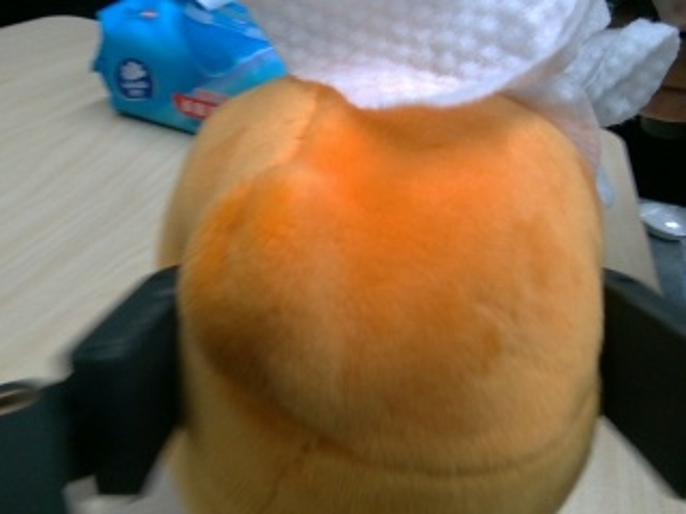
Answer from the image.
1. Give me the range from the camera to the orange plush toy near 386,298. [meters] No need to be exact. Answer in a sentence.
In camera coordinates, the orange plush toy near 386,298 has a depth of 0.06 m.
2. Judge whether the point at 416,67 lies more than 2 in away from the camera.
Yes
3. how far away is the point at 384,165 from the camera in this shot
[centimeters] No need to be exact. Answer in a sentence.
The range from the camera to the point at 384,165 is 6 cm.
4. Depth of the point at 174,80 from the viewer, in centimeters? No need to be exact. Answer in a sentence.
Looking through the camera, the point at 174,80 is about 30 cm away.
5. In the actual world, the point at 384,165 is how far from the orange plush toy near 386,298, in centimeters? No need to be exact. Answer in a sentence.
A string stretched from the point at 384,165 to the orange plush toy near 386,298 would measure 2 cm.
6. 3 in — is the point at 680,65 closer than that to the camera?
No
